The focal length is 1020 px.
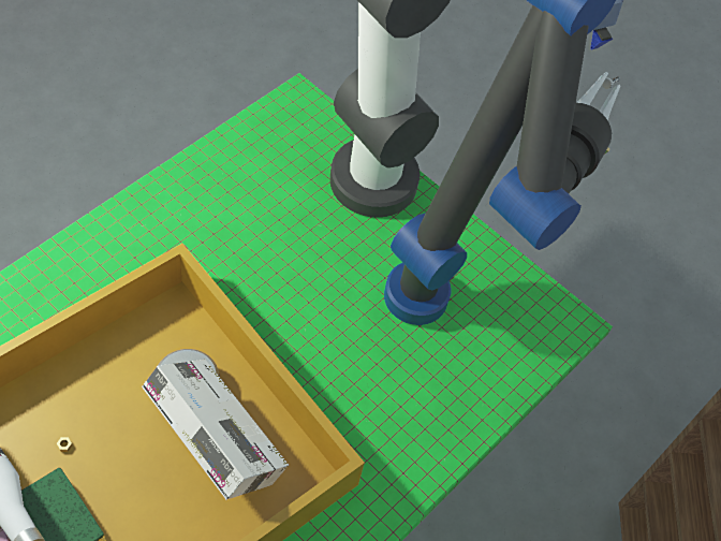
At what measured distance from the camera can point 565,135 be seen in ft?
3.733

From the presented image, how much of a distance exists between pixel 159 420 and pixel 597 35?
0.879 metres

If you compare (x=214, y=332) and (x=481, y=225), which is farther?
(x=481, y=225)

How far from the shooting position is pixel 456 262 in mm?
1372

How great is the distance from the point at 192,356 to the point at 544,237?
0.497 meters

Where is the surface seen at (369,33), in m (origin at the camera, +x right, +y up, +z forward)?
(0.011, 0.294, 1.274)

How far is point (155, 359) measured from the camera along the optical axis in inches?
54.74

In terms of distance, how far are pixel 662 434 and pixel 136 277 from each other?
142.8 cm

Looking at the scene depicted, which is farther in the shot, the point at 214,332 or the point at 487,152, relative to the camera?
the point at 214,332

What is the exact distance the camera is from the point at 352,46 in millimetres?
2905

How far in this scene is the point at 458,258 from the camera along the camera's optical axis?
4.479 feet

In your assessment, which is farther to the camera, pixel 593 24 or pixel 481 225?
pixel 481 225

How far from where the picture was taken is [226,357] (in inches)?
55.22

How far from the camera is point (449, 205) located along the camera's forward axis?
1.296 meters

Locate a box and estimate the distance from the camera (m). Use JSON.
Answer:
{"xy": [215, 427], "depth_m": 1.225}

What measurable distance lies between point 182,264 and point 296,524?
1.289ft

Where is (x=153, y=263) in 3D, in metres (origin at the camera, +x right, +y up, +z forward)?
(-0.281, 0.009, 1.388)

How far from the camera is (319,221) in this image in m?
1.546
